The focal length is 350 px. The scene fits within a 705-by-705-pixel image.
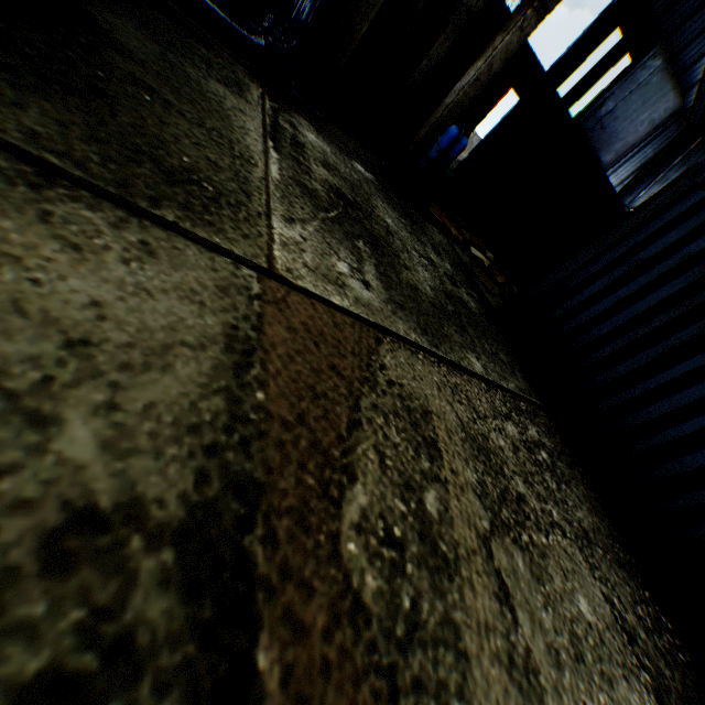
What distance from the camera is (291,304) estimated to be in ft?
7.22

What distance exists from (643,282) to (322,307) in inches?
177

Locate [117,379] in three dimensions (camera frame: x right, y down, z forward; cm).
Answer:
(-83, 9, 124)

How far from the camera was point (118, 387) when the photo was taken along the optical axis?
1225mm

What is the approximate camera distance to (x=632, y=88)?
733 inches

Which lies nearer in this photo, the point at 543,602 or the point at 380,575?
the point at 380,575

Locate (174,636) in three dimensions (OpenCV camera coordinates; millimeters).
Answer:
(-476, 759, 943)

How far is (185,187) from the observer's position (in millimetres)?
2189

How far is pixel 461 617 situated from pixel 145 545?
1.42 metres

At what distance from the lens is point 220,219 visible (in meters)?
2.24

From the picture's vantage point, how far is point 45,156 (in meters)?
1.61

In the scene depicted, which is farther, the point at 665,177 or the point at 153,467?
the point at 665,177

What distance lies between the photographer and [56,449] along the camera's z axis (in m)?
1.01

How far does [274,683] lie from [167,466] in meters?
0.72

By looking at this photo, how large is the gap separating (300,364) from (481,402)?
2.07m

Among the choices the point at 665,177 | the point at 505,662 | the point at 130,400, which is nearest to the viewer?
the point at 130,400

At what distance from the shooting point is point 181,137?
2521 millimetres

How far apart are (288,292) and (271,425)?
1.00m

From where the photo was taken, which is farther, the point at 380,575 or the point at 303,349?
the point at 303,349

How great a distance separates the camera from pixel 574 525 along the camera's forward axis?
9.97 feet

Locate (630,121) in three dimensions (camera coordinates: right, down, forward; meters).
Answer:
(15.74, -13.06, 19.95)

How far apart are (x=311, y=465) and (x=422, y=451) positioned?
0.89m

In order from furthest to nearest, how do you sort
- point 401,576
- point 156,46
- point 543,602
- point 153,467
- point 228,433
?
1. point 156,46
2. point 543,602
3. point 401,576
4. point 228,433
5. point 153,467
